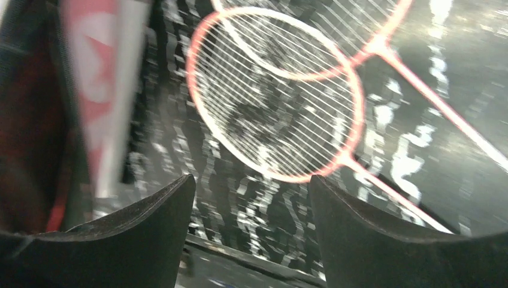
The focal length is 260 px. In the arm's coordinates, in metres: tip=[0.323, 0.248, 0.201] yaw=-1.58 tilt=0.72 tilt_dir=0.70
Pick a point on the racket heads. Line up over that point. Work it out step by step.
Racket heads: pixel (276, 96)
Going straight down, the gripper lands at: (332, 117)
Offset right in the image ≈ -0.072 m
Offset up in the image ≈ 0.018 m
Image right, in the arm's axes = (cos(yaw), sin(yaw)) = (cos(-1.58), sin(-1.58)) = (-0.009, -1.000)
Image up, in the arm's axes = (-sin(yaw), cos(yaw)) = (1.000, -0.009)
Move = offset right * image right + offset up * image up = -0.072 * (-0.009, -1.000) + 0.018 * (1.000, -0.009) = (0.019, 0.072) m
Target = tip + move = (0.323, 0.248) + (0.019, 0.072) = (0.342, 0.320) m
Length of the move = sqrt(0.019^2 + 0.072^2) = 0.074 m
Lined up before moving (within 0.02 m)? 0.074 >= 0.02, so no
